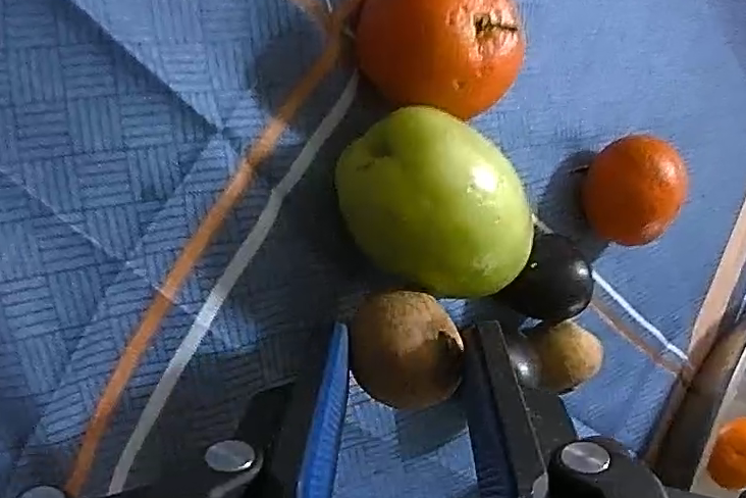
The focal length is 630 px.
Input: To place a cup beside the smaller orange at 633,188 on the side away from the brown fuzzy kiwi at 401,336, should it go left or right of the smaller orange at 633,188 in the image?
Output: right
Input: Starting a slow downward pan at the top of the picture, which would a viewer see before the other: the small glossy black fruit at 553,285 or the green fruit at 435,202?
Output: the green fruit
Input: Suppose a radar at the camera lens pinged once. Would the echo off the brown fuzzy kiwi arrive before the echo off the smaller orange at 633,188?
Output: yes
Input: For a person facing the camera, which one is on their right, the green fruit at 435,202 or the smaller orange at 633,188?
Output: the green fruit
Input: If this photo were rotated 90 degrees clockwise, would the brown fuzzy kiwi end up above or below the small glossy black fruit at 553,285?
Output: above
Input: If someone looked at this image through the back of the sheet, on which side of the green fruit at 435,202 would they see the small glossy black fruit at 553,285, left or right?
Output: left
